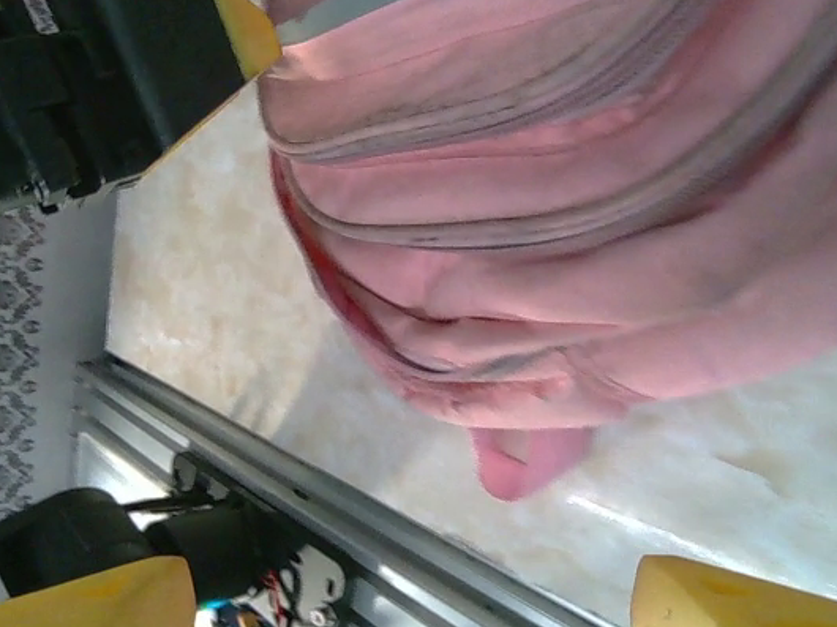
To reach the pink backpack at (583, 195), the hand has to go right.
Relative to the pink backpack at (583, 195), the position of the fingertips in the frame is lower.
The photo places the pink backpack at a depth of 19.2 centimeters.
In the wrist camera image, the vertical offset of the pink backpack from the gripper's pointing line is 3.3 centimeters up.
